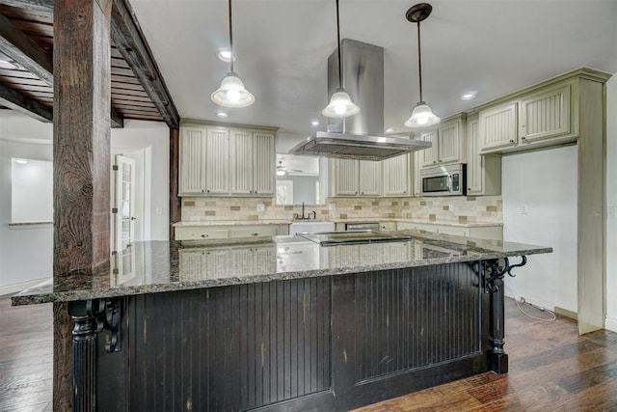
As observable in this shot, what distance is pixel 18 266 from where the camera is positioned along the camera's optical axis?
3914 mm

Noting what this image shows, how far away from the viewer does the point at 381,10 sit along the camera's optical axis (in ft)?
6.01

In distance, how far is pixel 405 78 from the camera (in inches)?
111

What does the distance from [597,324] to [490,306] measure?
162 cm

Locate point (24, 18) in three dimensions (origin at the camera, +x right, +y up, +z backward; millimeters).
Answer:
(-1921, 1266, -1935)

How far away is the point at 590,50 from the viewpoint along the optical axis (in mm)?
2312

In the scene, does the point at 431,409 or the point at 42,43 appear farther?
the point at 42,43

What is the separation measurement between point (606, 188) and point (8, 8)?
194 inches

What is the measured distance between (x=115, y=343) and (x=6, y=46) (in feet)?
7.33

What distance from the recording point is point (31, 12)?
1858 millimetres

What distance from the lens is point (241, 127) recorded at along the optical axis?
429cm

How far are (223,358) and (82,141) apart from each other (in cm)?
118

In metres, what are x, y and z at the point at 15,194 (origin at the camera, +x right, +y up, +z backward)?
(-3.97, 0.16, -3.88)

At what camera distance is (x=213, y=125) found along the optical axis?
416 cm

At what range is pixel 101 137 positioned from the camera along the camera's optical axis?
50.8 inches

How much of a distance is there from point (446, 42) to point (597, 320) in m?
2.89

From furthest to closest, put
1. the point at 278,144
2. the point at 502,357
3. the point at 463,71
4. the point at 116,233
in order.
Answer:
1. the point at 278,144
2. the point at 116,233
3. the point at 463,71
4. the point at 502,357

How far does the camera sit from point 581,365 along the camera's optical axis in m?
2.08

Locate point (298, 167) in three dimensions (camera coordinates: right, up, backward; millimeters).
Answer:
(-193, 735, -5449)

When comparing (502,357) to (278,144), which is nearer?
(502,357)

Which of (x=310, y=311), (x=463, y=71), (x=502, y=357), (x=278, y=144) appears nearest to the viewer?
(x=310, y=311)

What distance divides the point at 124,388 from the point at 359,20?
2462 mm

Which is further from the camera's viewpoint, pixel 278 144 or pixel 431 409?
pixel 278 144
